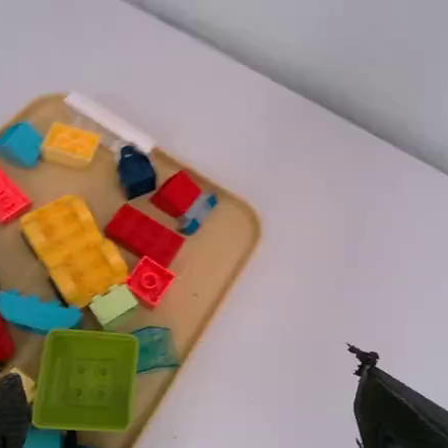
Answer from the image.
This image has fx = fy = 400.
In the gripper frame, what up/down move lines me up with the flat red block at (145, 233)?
Move 69 mm down.
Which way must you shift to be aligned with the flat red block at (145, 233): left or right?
Hmm, left.
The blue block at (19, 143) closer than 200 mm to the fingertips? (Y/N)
N
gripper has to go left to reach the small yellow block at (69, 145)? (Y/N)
Y
